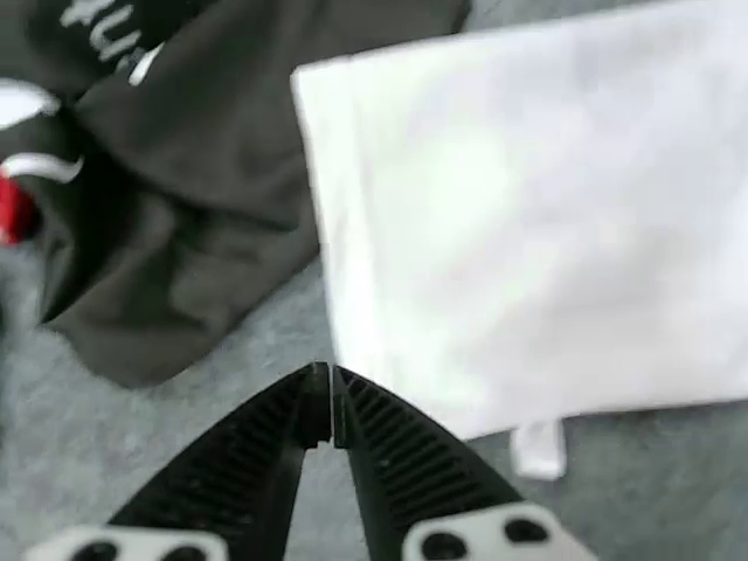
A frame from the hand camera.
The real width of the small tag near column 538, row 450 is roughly 0.020 meters.
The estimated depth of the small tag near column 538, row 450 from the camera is 0.198 meters.
